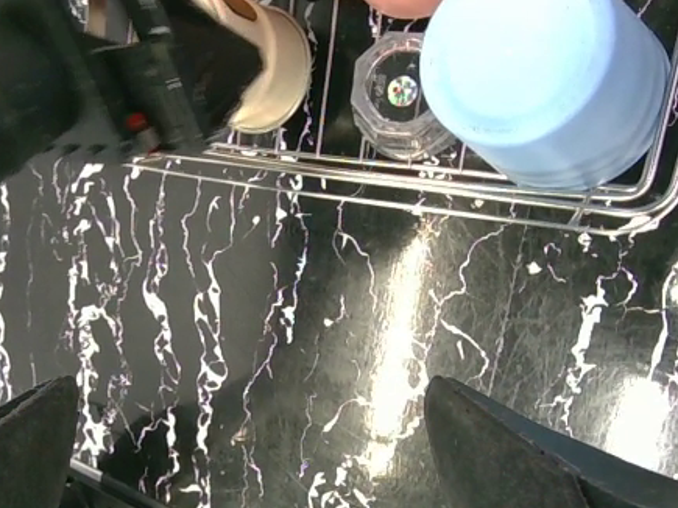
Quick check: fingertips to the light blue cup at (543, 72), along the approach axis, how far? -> 3.9 inches or so.
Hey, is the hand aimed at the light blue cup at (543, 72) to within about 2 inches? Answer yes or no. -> No.
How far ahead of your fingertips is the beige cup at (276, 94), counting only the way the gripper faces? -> I'd say 9.6 inches.
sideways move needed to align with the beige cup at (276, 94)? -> Should be 0.6 inches right.
